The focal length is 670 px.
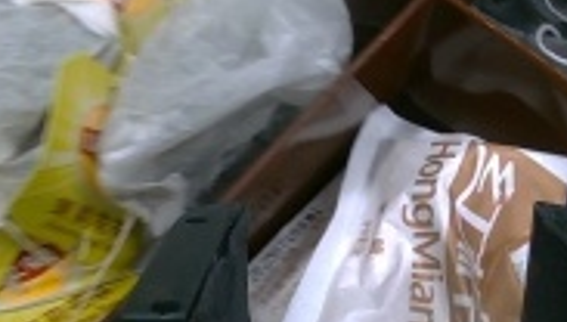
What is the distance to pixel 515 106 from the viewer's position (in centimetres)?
12.6

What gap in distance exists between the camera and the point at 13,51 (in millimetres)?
116

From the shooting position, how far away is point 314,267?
114 mm

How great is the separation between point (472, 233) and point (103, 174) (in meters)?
0.06

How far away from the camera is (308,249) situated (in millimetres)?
129

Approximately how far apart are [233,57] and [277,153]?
0.058 ft

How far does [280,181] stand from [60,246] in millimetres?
40

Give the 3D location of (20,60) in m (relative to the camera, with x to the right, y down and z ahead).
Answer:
(-0.043, -0.016, 0.115)

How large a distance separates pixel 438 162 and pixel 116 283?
5.9cm

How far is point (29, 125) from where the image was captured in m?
0.11

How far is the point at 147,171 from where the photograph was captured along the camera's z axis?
0.11 meters

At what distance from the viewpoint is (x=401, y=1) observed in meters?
0.12

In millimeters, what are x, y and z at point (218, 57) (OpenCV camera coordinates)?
(-10, -17, 112)

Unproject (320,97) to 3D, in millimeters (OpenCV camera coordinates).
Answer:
(7, -11, 119)

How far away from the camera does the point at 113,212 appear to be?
0.11m

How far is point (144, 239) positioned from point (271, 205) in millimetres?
25

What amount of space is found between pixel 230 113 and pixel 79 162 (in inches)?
1.01

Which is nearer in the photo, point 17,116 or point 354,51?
point 17,116

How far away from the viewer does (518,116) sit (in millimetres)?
127
